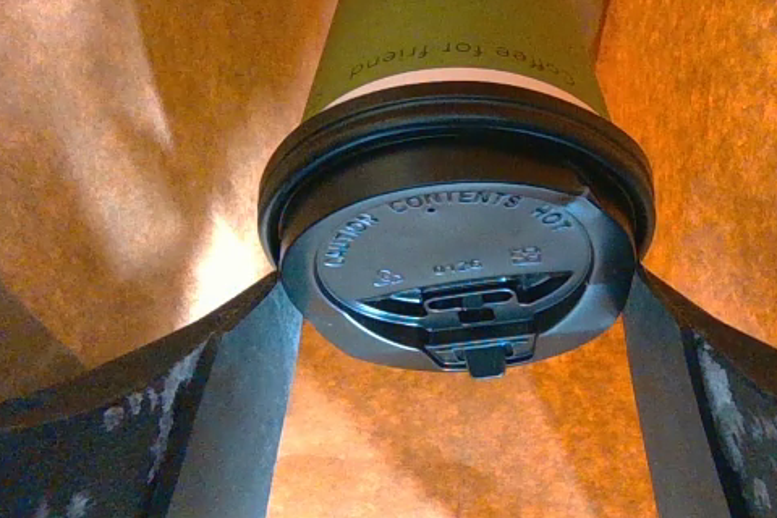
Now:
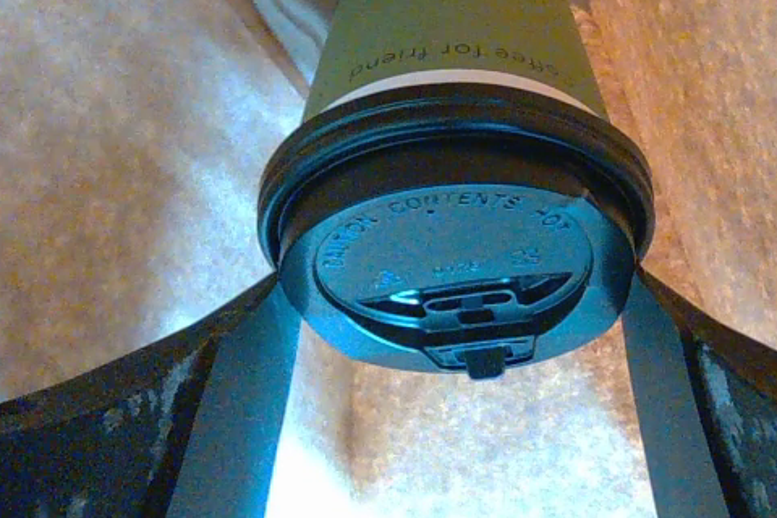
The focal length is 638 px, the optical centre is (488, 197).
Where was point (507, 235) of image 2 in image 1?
moved
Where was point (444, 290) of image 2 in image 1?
moved
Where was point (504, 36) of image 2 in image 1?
moved
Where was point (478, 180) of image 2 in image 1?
moved
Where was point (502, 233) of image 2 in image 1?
moved
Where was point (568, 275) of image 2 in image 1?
moved
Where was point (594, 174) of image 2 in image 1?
moved
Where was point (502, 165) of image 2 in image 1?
moved
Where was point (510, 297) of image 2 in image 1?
moved
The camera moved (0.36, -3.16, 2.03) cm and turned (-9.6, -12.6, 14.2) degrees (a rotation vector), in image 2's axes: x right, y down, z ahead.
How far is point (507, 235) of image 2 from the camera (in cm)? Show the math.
Same point in image 1: it moved, so can't triangulate
Estimated depth ≈ 11.8 cm
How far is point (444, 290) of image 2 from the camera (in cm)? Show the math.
Same point in image 1: it moved, so can't triangulate
Estimated depth ≈ 12.7 cm
